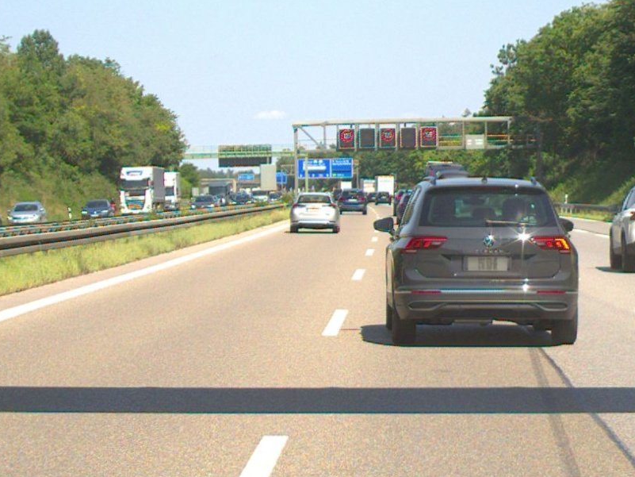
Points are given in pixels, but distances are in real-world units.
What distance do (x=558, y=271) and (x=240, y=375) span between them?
365 centimetres

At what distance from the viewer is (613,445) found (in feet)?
53.1

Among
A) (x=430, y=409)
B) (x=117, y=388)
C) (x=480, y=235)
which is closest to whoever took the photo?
(x=430, y=409)

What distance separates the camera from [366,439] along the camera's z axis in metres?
16.6

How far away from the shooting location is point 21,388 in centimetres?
2064

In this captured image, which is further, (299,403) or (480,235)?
(480,235)

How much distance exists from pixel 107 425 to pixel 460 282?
7388 mm

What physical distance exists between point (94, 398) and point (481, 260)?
566 cm

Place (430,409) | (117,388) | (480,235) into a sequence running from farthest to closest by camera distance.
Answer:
(480,235) → (117,388) → (430,409)

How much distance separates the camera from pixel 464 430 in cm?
1717

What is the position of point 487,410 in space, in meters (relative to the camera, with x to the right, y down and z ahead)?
(1.17, 1.17, 18.67)

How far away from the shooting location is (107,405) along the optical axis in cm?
1894

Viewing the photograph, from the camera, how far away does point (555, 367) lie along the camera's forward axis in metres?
23.2

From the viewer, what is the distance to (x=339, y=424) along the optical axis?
17556 mm

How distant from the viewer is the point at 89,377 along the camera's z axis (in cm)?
2174

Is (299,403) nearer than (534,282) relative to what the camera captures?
Yes

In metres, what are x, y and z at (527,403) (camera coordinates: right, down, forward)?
(1.48, 1.15, 19.12)

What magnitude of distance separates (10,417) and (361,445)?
2.88 metres

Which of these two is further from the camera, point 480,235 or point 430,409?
point 480,235

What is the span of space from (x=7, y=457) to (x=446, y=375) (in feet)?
23.9

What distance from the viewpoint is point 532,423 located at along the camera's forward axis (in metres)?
17.6

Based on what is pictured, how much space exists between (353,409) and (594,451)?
3.32 m

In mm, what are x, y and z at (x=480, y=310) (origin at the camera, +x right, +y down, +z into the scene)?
(1452, 637, 24175)
